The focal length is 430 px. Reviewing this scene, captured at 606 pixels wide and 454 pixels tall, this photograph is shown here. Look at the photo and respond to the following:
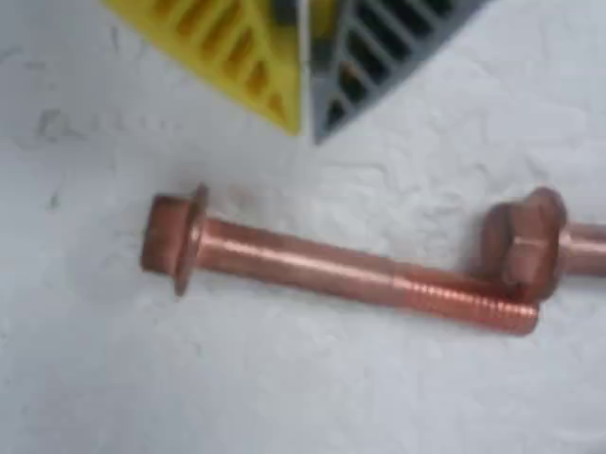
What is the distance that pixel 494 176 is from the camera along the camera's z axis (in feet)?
0.50

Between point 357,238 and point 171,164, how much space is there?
0.236 feet

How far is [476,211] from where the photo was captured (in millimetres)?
151

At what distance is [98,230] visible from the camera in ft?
0.51

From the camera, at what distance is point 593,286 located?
0.15m

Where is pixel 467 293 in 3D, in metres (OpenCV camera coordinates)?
(0.055, 0.023, 0.136)

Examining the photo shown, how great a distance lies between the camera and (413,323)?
0.15m

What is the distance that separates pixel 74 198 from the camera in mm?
156

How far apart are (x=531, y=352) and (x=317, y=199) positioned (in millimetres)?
89

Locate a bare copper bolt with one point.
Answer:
(332, 270)

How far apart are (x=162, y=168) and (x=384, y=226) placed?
8.2 cm

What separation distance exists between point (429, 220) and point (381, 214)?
17 millimetres

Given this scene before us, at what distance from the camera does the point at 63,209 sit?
0.16 m

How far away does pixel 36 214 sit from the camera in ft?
0.51

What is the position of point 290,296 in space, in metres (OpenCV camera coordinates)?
(-0.001, 0.027, 0.152)
